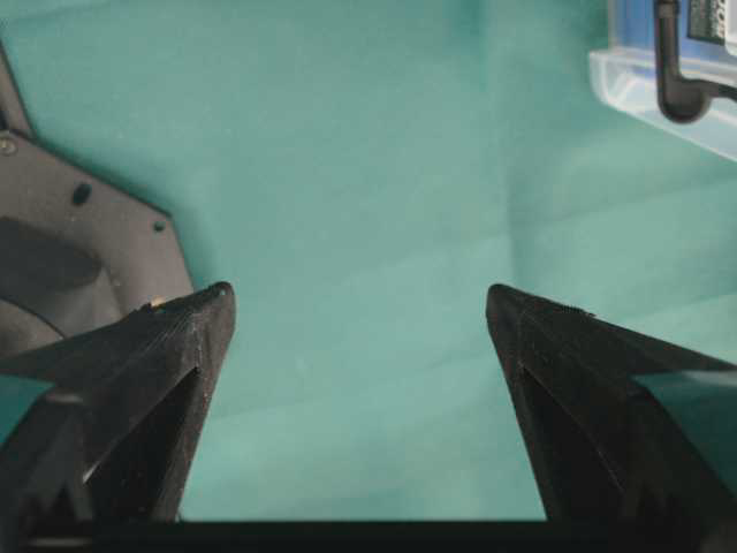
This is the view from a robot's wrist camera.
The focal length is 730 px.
closer one (pixel (726,483), pixel (705,239)) ... pixel (726,483)
distance between pixel (44,137) and pixel (726,483) ... 0.353 metres
pixel (701,270)–pixel (676,159) distance ... 0.078 metres
pixel (701,270) depth estimate ... 0.460 metres
camera range to pixel (676,159) ... 0.427 metres
camera proximity pixel (167,529) vs pixel (44,137) ... pixel (167,529)
